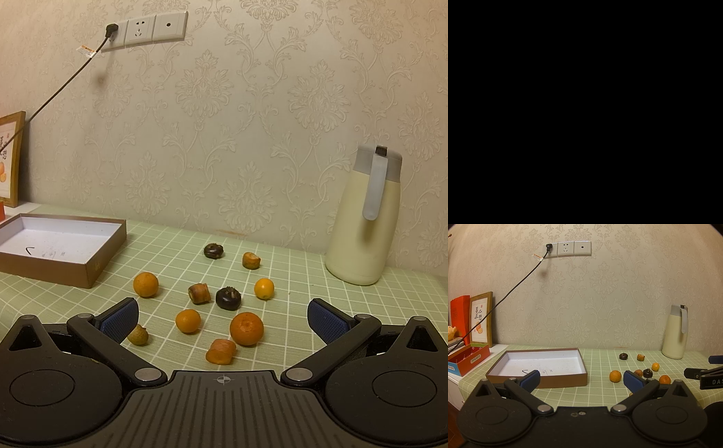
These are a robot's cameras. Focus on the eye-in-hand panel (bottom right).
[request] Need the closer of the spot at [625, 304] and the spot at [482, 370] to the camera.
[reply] The closer one is the spot at [482, 370].
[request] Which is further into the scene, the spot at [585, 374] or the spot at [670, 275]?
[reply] The spot at [670, 275], I'd say.
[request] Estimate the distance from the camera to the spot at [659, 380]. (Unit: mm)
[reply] Its depth is about 346 mm.
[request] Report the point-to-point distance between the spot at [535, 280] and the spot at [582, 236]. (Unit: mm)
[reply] It's about 353 mm.
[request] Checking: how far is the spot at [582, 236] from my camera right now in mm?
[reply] I'd say 516 mm.
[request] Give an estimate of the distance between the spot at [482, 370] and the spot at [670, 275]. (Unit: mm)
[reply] roughly 1048 mm
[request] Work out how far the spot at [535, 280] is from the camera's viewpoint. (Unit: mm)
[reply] That's 606 mm.
